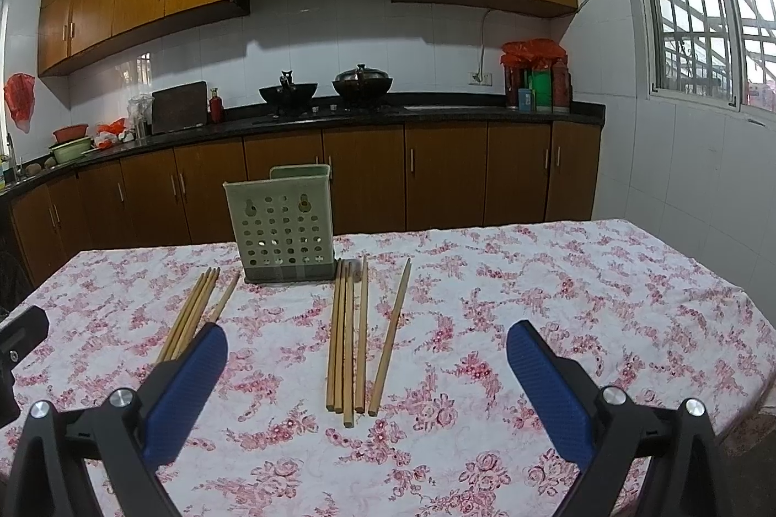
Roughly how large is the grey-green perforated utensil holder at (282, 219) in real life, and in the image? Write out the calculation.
Actual size ≈ 15.9 cm
Edge pixels: (276, 167), (282, 281)
Apparent size = √((282 - 276)² + (281 - 167)²) = 114 px
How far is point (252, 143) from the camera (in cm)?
151.5
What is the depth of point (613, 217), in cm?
157.4
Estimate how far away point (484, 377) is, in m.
0.28
